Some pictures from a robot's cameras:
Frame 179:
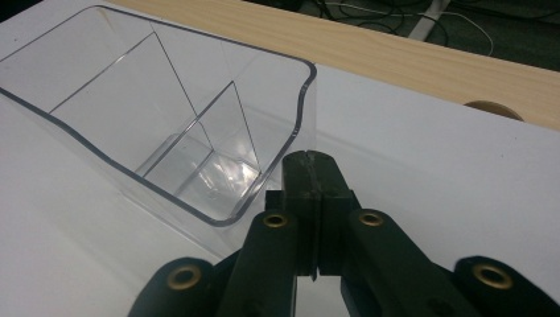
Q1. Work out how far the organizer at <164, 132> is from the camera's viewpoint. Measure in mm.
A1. Along the camera's viewing axis, the organizer at <164, 132> is 218 mm out.

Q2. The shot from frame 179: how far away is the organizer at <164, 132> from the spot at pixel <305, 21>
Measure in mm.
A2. The organizer at <164, 132> lies at a distance from the spot at pixel <305, 21> of about 212 mm.

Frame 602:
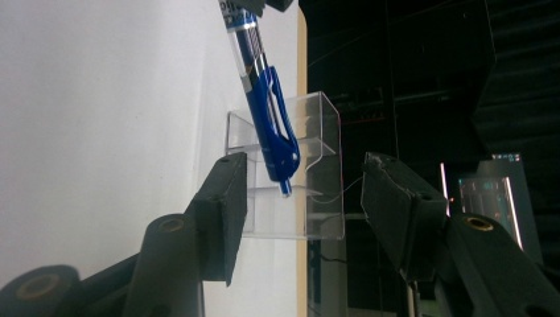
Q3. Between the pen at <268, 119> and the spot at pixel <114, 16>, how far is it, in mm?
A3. The 3D distance between the spot at pixel <114, 16> and the pen at <268, 119> comes to 153 mm.

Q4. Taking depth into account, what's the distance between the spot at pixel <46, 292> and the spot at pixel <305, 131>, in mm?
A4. The direct distance between the spot at pixel <46, 292> and the spot at pixel <305, 131> works out to 214 mm.

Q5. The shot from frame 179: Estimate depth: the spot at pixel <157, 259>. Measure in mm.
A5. Judging by eye, the spot at pixel <157, 259> is 169 mm from the camera.

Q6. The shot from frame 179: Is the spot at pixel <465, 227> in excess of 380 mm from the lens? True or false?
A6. false

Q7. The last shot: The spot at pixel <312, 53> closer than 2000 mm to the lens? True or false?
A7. true

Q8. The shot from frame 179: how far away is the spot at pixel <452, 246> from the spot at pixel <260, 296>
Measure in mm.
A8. In the real scene, the spot at pixel <260, 296> and the spot at pixel <452, 246> are separated by 144 mm, point to point.

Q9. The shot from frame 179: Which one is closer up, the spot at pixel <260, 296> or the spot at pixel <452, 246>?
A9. Of the spot at pixel <260, 296> and the spot at pixel <452, 246>, the shallower in depth is the spot at pixel <260, 296>.

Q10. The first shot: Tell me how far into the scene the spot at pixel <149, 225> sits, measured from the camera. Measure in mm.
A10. The spot at pixel <149, 225> lies at roughly 182 mm from the camera.

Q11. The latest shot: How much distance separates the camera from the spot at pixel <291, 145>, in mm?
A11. The spot at pixel <291, 145> appears at a camera distance of 120 mm.

